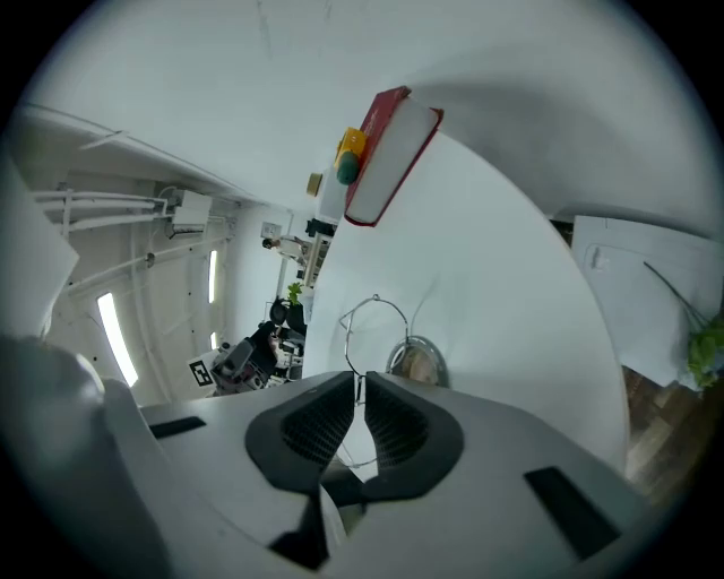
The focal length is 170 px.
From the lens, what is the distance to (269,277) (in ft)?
14.626

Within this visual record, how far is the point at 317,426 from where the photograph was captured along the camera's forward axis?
0.066 meters

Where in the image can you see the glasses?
[348,343]

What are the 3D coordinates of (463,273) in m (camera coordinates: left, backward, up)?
(-0.088, -0.137, 0.011)

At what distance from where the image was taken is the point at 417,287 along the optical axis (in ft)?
0.634

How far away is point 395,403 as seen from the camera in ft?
0.240

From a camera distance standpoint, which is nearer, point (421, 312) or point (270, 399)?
point (270, 399)

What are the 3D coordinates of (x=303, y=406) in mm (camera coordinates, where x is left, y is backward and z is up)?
(25, -62, -51)

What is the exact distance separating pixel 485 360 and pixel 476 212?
124 mm

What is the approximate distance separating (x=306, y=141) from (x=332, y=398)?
1.054 meters

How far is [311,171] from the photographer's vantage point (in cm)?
113.3

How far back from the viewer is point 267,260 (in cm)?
435.8

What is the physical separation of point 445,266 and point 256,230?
5184 millimetres

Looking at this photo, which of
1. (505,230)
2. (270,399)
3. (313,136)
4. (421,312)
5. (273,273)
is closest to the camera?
(270,399)

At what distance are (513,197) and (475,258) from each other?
0.190ft

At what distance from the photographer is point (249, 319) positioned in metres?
4.594

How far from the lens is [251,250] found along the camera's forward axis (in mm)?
4244

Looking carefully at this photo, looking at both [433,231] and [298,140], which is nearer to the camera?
[433,231]
